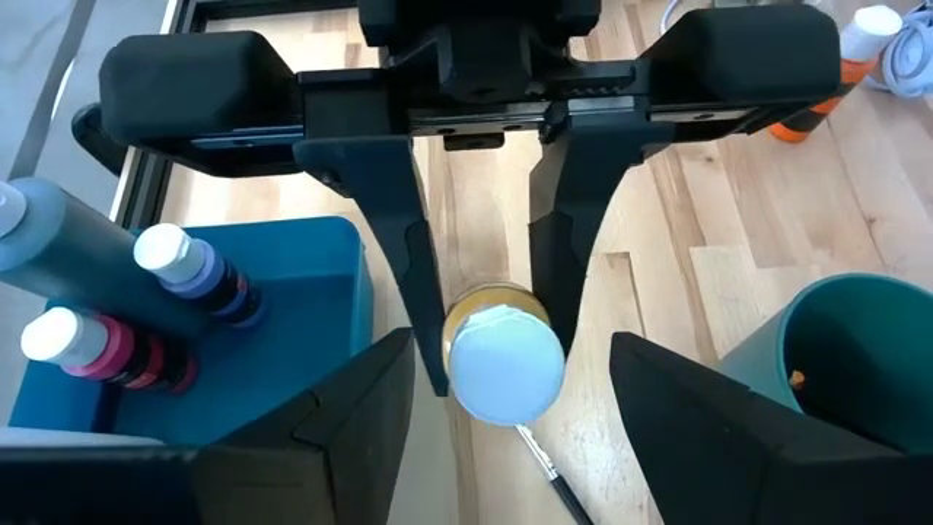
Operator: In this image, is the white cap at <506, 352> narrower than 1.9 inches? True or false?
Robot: true
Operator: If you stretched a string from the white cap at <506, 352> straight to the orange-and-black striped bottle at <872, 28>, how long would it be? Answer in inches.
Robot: 13.5
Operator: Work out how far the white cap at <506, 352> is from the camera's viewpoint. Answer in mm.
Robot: 107
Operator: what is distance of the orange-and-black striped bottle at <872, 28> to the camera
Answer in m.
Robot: 0.289
